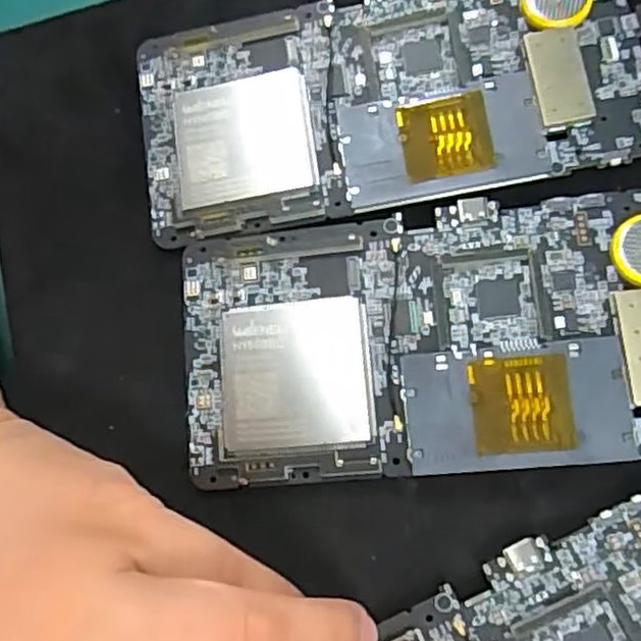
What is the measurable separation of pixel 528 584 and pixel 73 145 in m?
0.190

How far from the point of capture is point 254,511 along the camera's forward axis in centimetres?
18.9

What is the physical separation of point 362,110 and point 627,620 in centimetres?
15.4

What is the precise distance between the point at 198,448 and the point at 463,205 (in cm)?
10.2

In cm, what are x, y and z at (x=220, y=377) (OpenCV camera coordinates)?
(-2.9, 1.6, 19.5)

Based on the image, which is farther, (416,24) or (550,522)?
(416,24)

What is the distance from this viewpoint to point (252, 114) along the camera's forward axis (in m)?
0.210

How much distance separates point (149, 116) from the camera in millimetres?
216

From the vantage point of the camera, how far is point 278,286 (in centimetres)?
19.8

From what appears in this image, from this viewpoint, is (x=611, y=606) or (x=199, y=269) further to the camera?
(x=199, y=269)

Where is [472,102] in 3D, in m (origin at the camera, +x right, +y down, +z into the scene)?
(0.044, -0.064, 0.198)

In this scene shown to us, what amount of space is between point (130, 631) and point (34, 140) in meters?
0.161

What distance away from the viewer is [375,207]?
0.198 m

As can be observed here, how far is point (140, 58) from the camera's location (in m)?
0.218

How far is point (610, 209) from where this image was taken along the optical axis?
18.9 cm

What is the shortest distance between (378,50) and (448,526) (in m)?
0.142

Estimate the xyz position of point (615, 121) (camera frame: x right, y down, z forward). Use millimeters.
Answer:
(83, -57, 193)

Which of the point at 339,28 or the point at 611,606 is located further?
the point at 339,28

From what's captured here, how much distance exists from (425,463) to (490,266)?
5.7 cm

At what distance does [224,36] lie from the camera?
0.707 feet

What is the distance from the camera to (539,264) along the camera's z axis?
0.189 metres
